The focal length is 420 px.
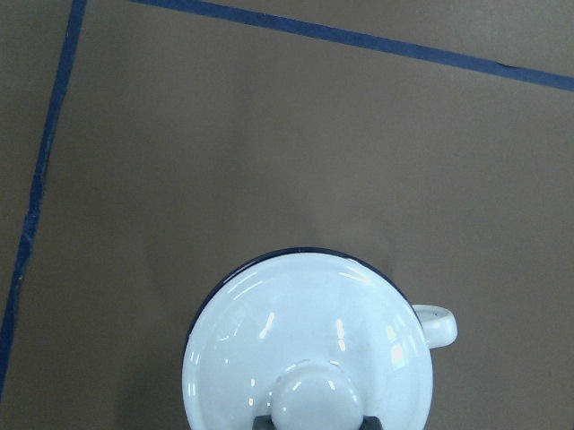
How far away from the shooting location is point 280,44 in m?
0.29

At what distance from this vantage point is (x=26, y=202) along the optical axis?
0.28 meters

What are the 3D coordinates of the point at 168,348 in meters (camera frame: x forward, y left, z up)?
(0.282, 0.081, -0.089)

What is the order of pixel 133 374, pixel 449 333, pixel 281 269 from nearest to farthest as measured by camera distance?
pixel 281 269, pixel 449 333, pixel 133 374

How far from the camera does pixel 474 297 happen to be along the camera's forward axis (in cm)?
28.7

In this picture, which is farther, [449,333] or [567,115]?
[567,115]

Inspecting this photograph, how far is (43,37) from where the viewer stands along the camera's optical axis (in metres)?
0.28

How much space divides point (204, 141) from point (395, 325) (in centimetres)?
18.0

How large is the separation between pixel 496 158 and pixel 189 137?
0.699ft

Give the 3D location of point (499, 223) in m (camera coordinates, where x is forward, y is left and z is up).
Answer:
(0.288, -0.147, -0.005)

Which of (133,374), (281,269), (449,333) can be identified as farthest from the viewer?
(133,374)

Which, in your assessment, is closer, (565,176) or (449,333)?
(449,333)

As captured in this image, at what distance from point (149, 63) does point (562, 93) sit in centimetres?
28.9

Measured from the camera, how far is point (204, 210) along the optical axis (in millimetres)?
285

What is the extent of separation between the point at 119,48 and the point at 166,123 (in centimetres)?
6.1

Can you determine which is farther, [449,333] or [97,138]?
[97,138]

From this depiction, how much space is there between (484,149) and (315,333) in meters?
0.20

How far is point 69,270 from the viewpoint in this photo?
0.28 metres

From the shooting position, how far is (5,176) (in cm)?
28.4

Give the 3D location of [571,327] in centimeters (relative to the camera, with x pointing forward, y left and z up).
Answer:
(28.7, -19.8, -7.7)

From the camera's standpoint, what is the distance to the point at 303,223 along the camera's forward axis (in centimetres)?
28.6

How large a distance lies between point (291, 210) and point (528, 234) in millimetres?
166

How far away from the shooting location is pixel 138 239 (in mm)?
284
